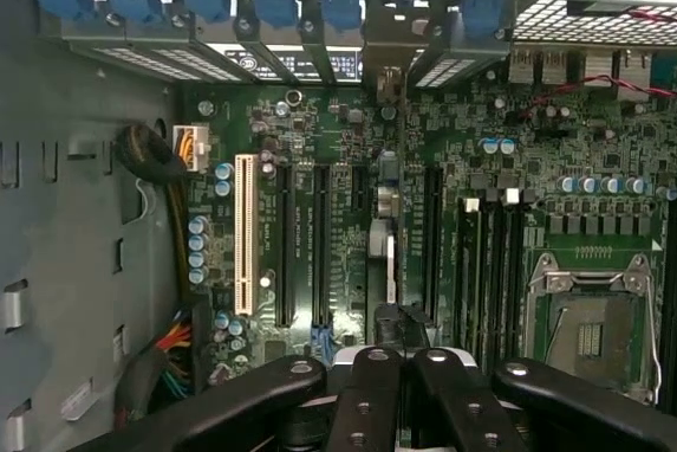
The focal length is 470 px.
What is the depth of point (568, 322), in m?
0.269
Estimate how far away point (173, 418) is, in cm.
8.1
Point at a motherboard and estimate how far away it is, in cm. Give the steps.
Position in the image: (513, 208)
Endpoints: (189, 218), (666, 240)
Apparent size = √((666 − 189)² + (240 − 218)²) = 478 px
Real size ≈ 27.4 cm
Depth = focal length × real size ÷ apparent size = 470 × 27.4 ÷ 478 = 26.9 cm
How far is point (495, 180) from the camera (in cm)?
26.2
